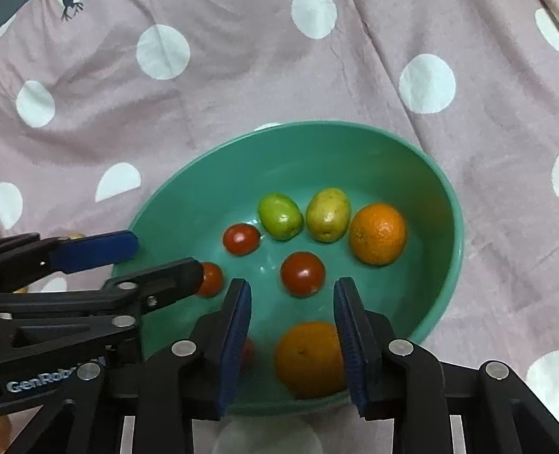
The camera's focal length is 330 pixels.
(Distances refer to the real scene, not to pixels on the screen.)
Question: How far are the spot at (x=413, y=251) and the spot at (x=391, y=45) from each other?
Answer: 25.1 centimeters

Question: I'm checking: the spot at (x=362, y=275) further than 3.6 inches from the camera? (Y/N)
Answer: Y

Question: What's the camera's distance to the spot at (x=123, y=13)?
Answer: 29.8 centimeters

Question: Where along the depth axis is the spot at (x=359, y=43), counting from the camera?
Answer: 33.8 centimeters

